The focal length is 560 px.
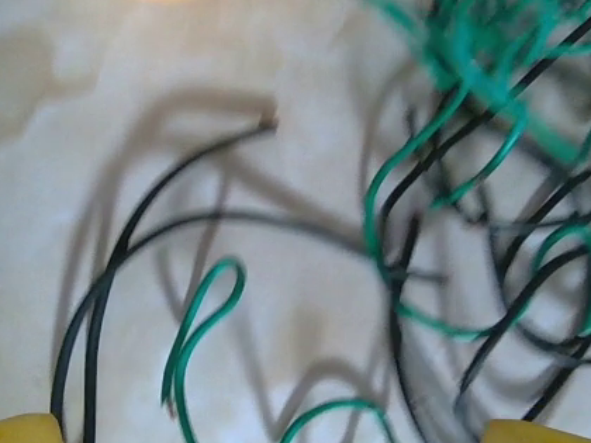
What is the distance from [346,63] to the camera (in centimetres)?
19.1

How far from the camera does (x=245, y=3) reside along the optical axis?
183mm

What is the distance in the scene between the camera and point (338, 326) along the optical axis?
0.17m

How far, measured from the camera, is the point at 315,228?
177mm

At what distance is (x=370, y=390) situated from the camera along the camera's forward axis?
0.571 feet

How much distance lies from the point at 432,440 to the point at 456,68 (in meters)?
0.12

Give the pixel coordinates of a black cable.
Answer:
(93,325)

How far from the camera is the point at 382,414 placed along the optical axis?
0.17 m

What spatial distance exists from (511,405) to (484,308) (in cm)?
3.4

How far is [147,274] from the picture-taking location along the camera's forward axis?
16.0 centimetres

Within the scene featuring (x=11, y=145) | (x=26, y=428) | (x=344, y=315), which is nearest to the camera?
(x=26, y=428)

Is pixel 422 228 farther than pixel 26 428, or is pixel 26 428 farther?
pixel 422 228

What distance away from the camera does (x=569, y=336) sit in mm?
199

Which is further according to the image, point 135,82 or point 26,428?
point 135,82

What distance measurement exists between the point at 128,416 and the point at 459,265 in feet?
0.38

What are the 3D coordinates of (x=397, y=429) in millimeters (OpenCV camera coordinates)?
(32, 66, 175)

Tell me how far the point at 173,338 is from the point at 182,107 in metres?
0.07

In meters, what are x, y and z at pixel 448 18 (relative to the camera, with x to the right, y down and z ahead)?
(0.053, -0.071, 0.198)
